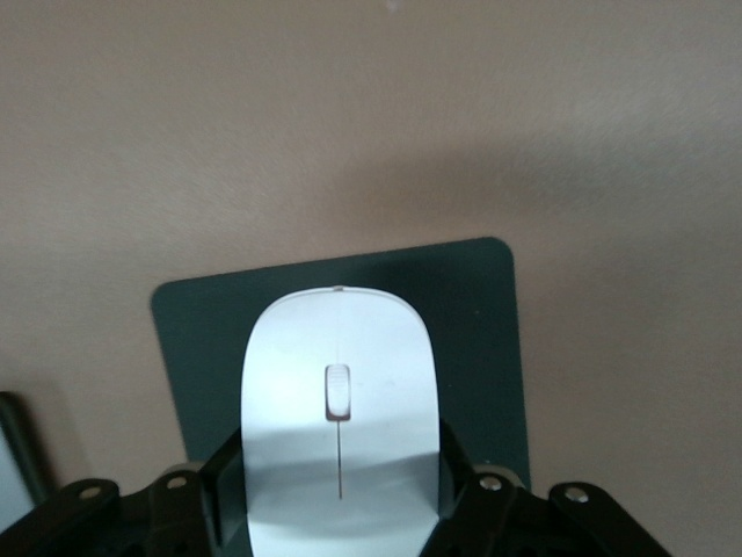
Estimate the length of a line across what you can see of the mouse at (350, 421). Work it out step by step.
Real size ≈ 5.5 cm
Edge pixels: (241, 421), (437, 421)
Size in pixels = 437 - 241 = 196 px
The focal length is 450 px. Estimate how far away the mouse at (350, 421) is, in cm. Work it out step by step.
Distance = focal length × real size / size in pixels = 450 × 5.5 / 196 = 12.6 cm
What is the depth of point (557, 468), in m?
0.216
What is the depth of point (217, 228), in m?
0.196
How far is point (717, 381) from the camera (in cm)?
20.8
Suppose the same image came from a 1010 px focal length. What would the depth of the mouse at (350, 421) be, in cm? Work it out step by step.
Distance = focal length × real size / size in pixels = 1010 × 5.5 / 196 = 28.3 cm
